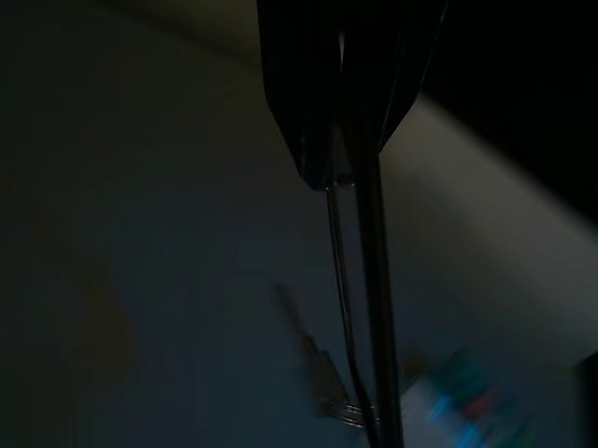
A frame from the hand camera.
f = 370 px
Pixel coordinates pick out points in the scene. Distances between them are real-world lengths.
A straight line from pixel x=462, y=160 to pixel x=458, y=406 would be 0.649 m long.
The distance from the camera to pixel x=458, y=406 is 0.305 m.
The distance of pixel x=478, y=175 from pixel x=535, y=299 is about 0.327 m.
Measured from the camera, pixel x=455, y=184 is 0.852 m away.
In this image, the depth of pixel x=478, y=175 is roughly 0.835 m.
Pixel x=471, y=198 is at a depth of 0.858 m.
